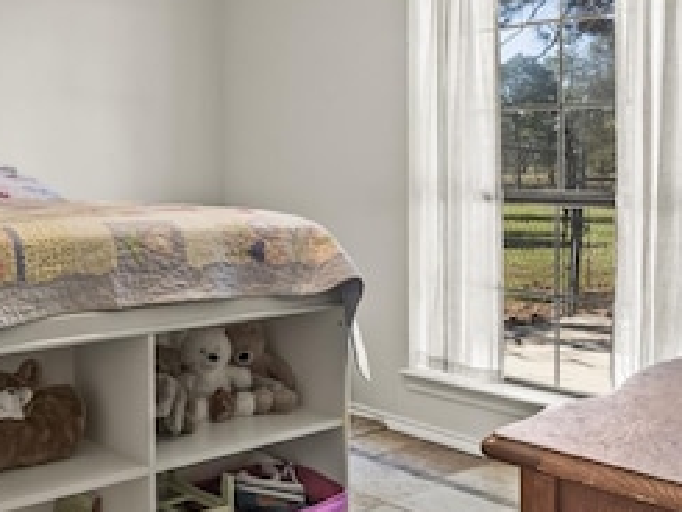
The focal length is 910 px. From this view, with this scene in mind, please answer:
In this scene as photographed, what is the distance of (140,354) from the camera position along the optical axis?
2.28 m

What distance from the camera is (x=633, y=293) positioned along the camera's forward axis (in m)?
3.42

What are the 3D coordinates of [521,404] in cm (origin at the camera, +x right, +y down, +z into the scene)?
(64, 54, 372)

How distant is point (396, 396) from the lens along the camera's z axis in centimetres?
419

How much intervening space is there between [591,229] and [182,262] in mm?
1972

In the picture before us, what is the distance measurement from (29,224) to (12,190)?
1.39m

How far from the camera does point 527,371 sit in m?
3.93

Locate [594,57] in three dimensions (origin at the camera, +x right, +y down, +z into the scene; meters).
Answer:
(0.93, -0.76, 3.64)

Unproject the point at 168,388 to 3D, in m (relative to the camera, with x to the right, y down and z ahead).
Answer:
(-0.48, 0.36, 2.54)

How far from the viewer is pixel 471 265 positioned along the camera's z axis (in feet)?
12.7

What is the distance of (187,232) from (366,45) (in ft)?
6.81

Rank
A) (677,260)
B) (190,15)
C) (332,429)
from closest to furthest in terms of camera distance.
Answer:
(332,429)
(677,260)
(190,15)

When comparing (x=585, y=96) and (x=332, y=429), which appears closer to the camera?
(x=332, y=429)

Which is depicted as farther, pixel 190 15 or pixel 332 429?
pixel 190 15

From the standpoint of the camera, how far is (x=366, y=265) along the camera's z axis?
167 inches

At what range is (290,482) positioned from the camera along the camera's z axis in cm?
276

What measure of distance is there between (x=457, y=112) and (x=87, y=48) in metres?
1.77

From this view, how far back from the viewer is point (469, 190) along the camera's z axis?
12.6 ft

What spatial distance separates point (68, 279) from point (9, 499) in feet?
1.67

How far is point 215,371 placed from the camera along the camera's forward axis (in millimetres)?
2663

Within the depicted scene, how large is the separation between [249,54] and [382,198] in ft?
3.77

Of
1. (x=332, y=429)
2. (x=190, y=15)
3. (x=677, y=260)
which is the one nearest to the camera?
(x=332, y=429)
